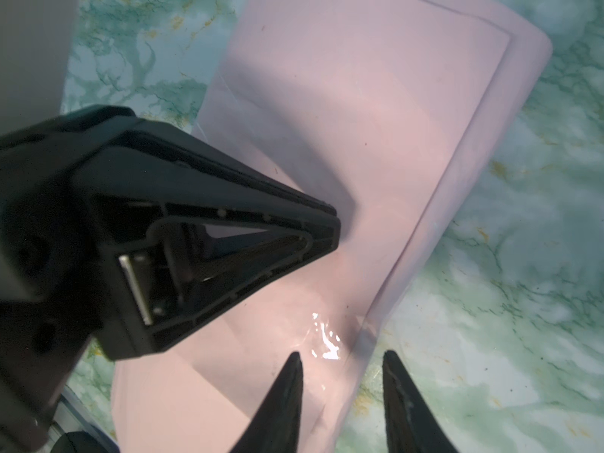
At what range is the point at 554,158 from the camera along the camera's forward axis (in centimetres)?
13.4

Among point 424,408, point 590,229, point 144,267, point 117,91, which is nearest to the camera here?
point 424,408

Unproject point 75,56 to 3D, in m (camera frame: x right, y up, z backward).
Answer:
(-0.249, 0.180, -0.326)

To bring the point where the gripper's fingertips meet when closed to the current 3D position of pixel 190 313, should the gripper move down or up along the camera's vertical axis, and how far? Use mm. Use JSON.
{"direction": "up", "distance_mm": 19}

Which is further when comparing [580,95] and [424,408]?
[580,95]

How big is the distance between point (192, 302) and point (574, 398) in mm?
218

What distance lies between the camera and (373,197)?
10.6 cm

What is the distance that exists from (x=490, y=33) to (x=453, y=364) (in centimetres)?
17.7

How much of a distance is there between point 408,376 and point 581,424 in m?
0.16

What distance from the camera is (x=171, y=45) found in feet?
0.88

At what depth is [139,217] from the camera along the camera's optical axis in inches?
3.11

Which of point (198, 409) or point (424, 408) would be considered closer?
point (424, 408)

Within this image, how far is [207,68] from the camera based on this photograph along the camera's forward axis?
0.25 m

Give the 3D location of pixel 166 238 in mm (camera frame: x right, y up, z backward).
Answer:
(-41, -3, -87)

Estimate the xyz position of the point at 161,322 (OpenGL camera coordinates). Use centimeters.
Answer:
(-4.5, -3.0, -9.4)

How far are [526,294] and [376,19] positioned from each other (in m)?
0.17

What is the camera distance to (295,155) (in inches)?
4.87

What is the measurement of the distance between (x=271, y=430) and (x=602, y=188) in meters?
0.21

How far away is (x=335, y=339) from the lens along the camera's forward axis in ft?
0.38

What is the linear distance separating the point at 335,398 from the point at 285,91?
0.14 m

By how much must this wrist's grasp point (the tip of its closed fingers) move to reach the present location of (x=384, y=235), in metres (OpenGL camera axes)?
(0.021, 0.044, -0.010)

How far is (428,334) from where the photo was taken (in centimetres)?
16.6

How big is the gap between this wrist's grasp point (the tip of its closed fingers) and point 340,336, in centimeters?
2.1

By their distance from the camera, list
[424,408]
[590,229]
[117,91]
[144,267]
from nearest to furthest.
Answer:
1. [424,408]
2. [144,267]
3. [590,229]
4. [117,91]

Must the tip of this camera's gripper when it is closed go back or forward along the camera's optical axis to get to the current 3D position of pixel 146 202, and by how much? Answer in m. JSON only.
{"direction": "back", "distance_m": 0.017}

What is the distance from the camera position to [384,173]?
0.339ft

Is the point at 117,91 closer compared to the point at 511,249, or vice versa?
the point at 511,249
